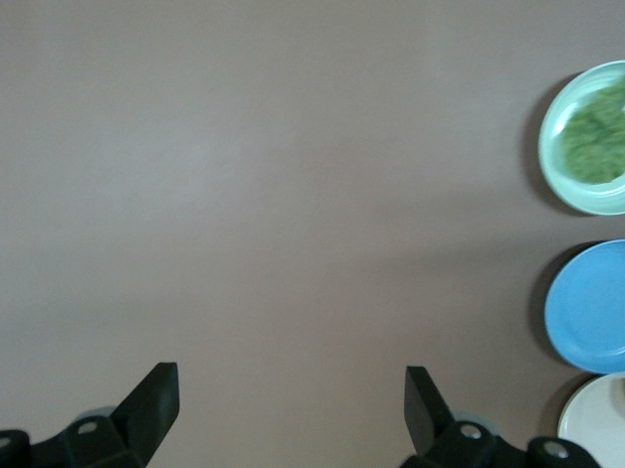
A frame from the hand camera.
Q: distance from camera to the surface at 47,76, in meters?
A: 0.536 m
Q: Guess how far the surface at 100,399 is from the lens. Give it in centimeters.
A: 60.3 cm
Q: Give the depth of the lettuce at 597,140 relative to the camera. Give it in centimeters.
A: 51.2 cm
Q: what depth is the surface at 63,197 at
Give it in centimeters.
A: 56.0 cm
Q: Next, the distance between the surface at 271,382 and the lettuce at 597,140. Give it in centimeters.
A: 57.5 cm
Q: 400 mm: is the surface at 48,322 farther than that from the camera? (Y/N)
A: Y
